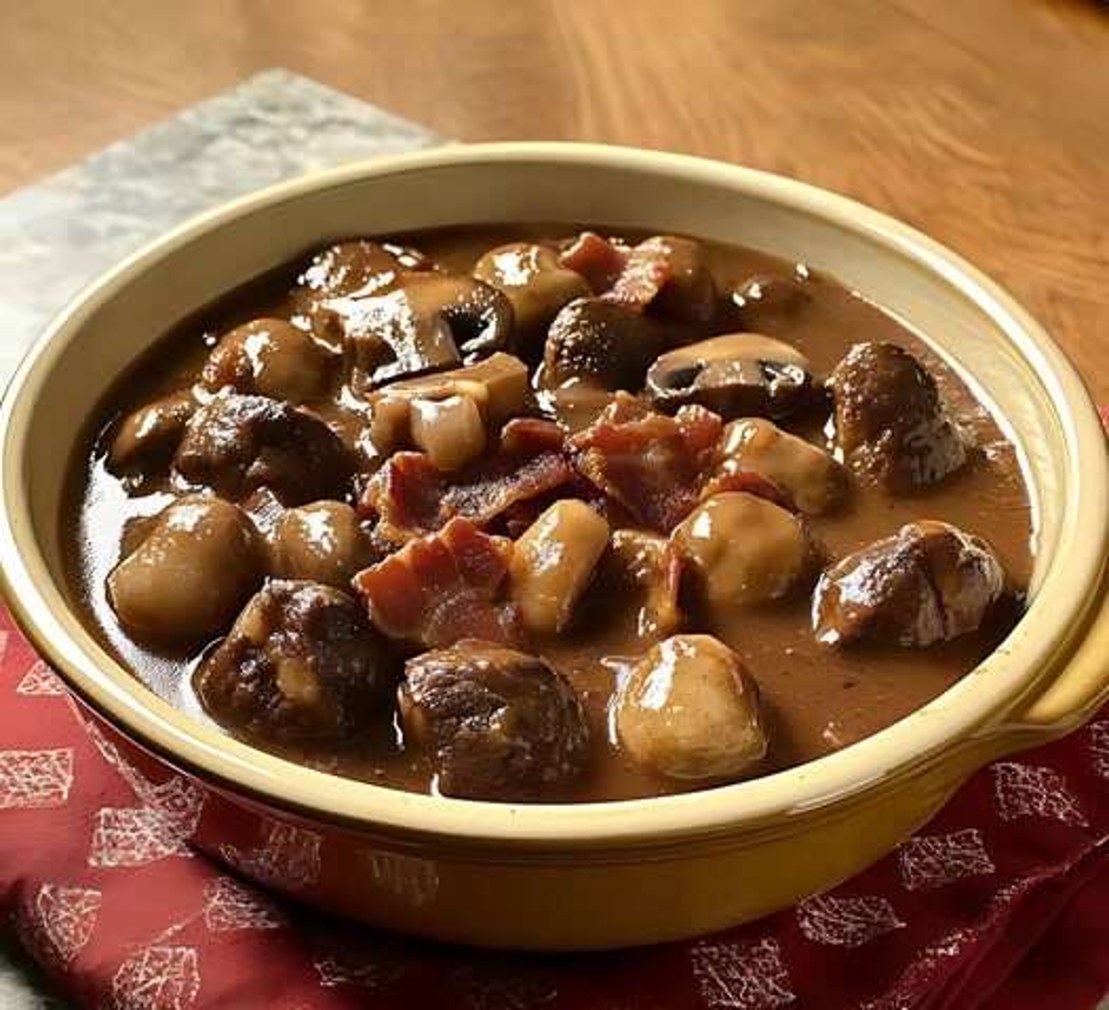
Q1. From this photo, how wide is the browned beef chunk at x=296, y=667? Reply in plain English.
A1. Around 0.037 meters across.

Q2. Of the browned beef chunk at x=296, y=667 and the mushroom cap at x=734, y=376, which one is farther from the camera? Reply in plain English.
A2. The mushroom cap, I'd say.

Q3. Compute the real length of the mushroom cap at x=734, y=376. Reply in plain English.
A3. Around 0.037 meters, longest side.

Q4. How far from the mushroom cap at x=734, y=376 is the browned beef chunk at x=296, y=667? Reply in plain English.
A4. ~0.138 meters

